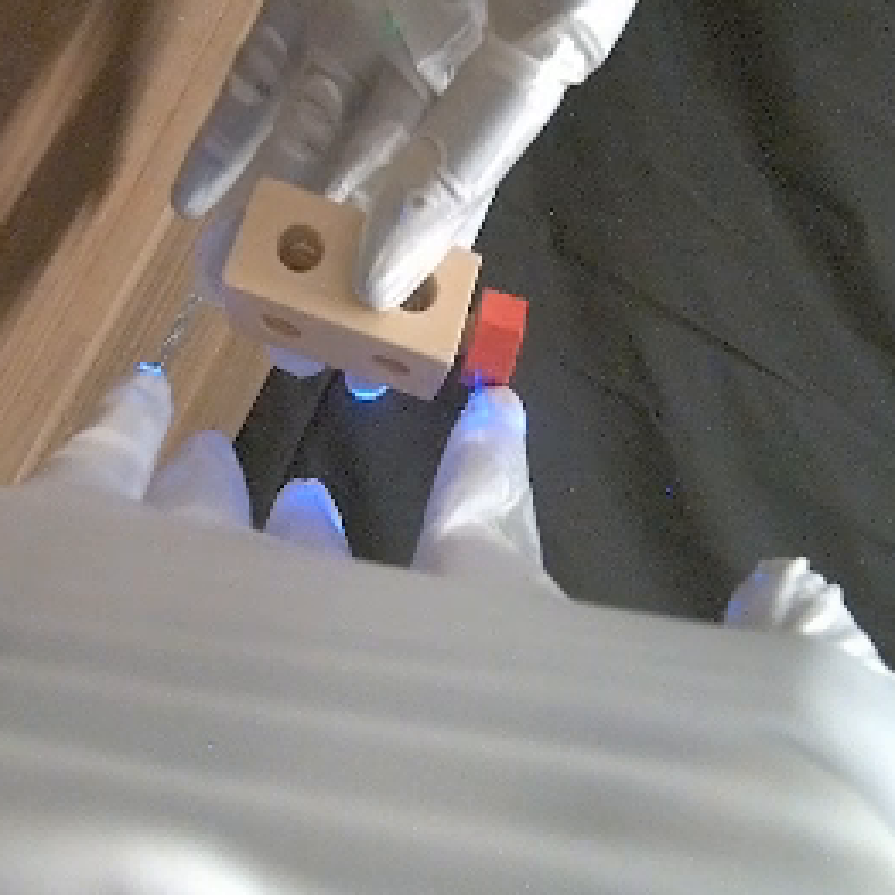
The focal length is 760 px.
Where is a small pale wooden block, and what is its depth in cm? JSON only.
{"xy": [326, 278], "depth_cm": 19.2}
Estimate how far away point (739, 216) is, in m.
0.747
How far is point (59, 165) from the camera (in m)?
0.261
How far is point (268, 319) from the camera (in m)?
0.195
